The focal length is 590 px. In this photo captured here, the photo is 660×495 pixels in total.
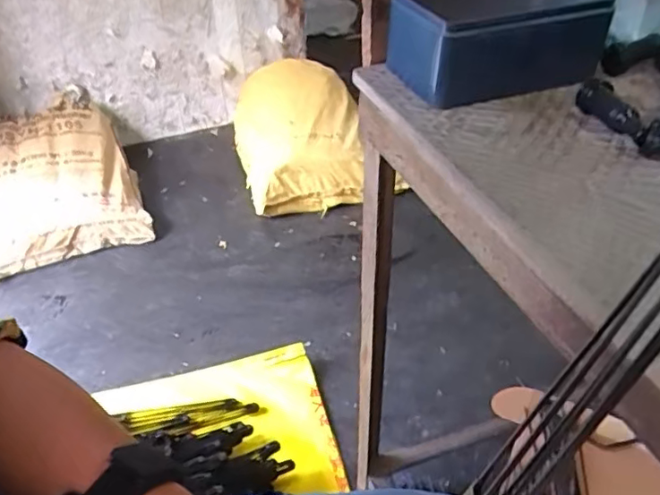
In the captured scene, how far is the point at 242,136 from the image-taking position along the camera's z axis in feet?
5.706

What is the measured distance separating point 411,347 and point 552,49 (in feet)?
2.767

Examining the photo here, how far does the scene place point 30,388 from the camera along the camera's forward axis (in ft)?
0.913

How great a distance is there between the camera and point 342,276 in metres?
1.437

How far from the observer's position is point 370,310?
696 mm

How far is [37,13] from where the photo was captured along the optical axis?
156.3cm

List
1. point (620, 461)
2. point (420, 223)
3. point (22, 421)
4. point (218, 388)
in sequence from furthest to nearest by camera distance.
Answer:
point (420, 223) → point (218, 388) → point (620, 461) → point (22, 421)

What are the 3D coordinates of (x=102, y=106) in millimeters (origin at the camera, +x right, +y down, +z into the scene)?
(-682, -420, 1747)

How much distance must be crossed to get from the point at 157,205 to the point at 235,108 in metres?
0.431

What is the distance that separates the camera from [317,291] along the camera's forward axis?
1403 mm

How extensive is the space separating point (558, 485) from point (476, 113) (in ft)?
2.134

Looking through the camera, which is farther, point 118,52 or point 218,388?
point 118,52

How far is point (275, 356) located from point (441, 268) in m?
0.550

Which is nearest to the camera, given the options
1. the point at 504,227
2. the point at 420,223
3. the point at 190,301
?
the point at 504,227

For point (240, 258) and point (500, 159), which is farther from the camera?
point (240, 258)

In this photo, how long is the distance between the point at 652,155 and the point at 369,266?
0.316m

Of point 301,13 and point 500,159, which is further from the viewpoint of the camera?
point 301,13

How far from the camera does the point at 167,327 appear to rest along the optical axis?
1.321m

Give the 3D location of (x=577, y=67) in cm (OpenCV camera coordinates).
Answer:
(21.9, -15.9, 54.2)

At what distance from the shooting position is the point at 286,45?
5.813 ft

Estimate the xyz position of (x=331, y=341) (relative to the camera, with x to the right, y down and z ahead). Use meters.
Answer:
(0.003, 0.210, 1.299)

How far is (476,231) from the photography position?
1.355 ft

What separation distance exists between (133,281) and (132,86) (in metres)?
0.643
